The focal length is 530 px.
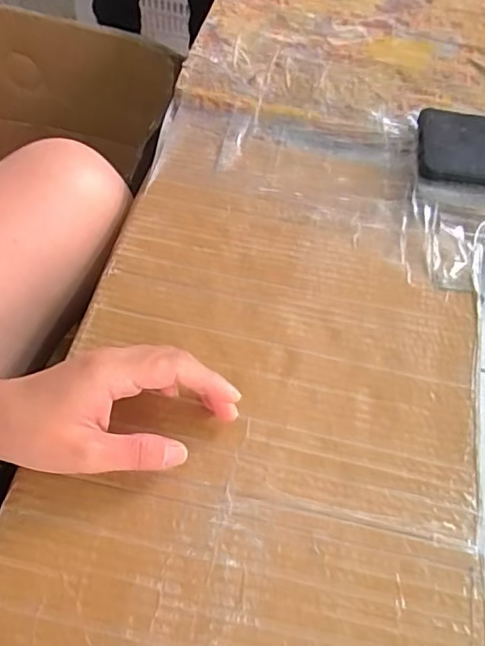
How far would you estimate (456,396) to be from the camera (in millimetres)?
339

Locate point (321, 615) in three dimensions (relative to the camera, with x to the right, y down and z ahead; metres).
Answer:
(0.040, 0.149, 0.255)

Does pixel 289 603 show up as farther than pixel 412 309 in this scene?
No

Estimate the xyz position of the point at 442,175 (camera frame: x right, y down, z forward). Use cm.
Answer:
(15.8, -11.3, 44.1)

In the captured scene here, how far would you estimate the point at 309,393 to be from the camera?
1.095ft

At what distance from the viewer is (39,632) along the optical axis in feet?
0.797

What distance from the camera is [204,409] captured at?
322mm

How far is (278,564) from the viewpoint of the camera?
0.881 feet

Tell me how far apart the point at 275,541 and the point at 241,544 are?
0.061 feet

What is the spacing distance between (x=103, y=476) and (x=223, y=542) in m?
0.076

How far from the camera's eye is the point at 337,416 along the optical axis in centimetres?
32.6

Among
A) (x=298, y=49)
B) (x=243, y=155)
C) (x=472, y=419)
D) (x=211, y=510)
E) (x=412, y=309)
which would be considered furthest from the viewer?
(x=298, y=49)

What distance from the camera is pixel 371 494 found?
29.6cm

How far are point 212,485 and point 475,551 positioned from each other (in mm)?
148

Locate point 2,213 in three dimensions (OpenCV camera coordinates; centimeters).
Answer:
(-17.7, -7.7, 40.2)

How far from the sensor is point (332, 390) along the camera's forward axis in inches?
13.24

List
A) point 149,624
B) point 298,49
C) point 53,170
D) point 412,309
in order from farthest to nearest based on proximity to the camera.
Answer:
point 298,49, point 53,170, point 412,309, point 149,624

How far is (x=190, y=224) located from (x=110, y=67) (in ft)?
2.431

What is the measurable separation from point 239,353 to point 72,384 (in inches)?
4.69

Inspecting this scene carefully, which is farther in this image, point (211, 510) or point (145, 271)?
point (145, 271)

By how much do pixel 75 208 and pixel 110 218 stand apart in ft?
0.095

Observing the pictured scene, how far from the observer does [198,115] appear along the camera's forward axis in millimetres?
498

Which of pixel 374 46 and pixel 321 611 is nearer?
pixel 321 611
